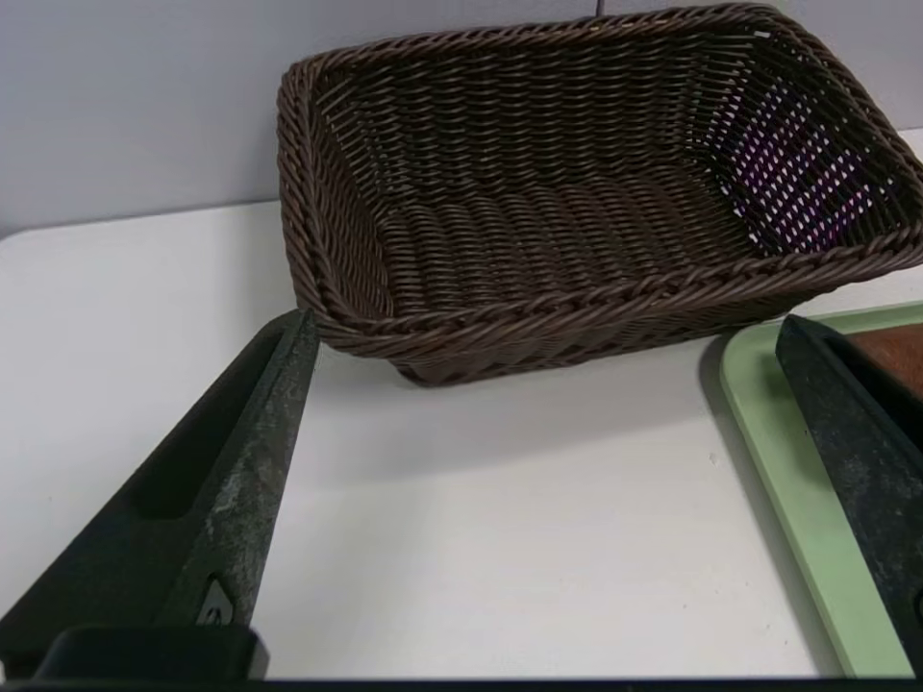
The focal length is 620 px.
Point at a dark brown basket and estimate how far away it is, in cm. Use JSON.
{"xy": [582, 188], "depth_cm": 41.0}
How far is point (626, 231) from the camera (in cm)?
38.9
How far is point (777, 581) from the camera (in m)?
0.282
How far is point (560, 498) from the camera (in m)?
0.304
